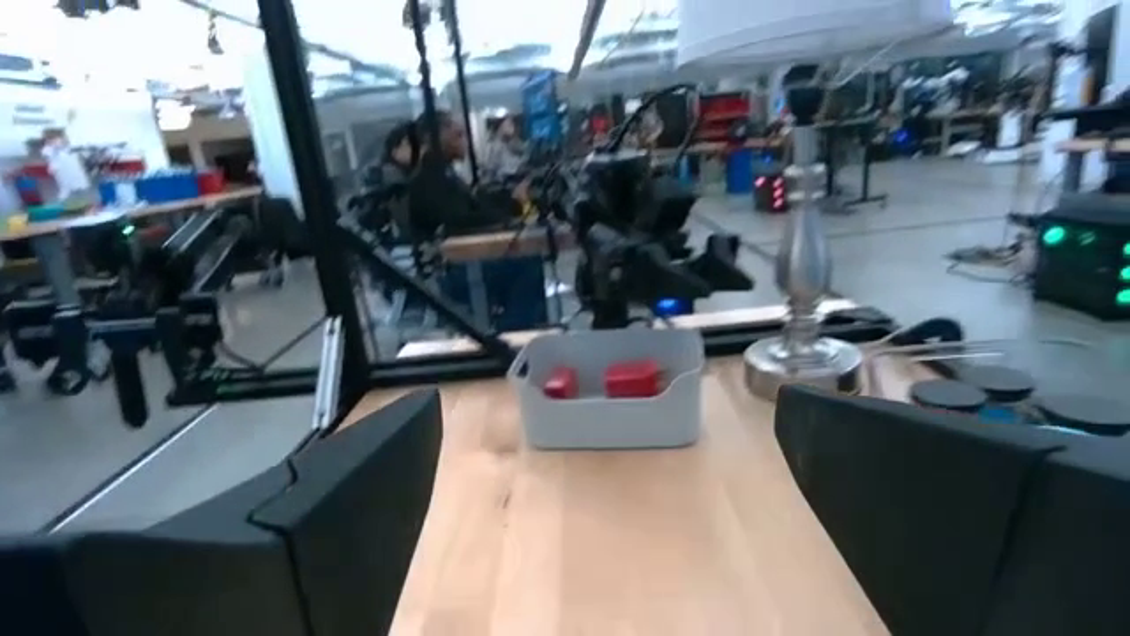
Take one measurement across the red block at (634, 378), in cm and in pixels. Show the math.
Physical span ≈ 5.7 cm
Edge pixels: (606, 380), (661, 377)
Span in pixels = √((661 - 606)² + (380 - 377)²) = 55 px
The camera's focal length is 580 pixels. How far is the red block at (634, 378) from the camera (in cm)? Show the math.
Depth = focal length · physical span / span in pixels = 580 · 5.7 / 55 = 60.1 cm
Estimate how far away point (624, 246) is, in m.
0.57
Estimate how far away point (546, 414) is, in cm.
57.4
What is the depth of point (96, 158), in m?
3.92
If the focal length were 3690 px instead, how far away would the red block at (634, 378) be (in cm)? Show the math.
Depth = focal length · physical span / span in pixels = 3690 · 5.7 / 55 = 382.4 cm
